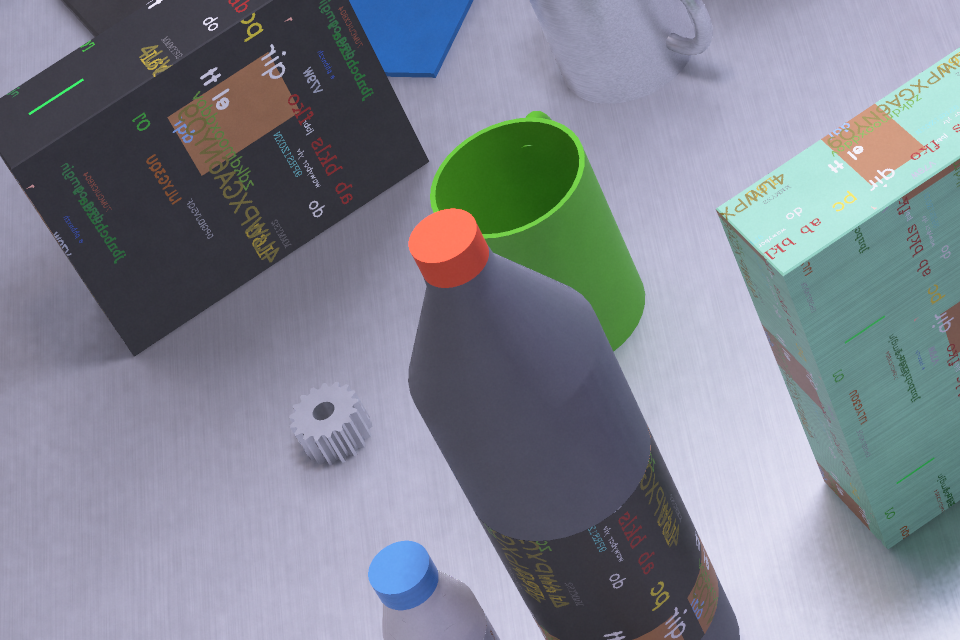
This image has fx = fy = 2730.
[request] Can you tell if the bottle near [554, 449] is closer to the camera than the spot at [543, 154]?
[reply] Yes.
[request] Let me know the depth of the spot at [635, 6]. In feet, please.
[reply] Around 5.1 ft.
[request] Depth estimate for the mug near [525, 188], please. In feet, please.
[reply] Around 4.9 ft.
[request] What's the range from the camera to the gear near [330, 423] in feet?
[reply] Around 4.9 ft.
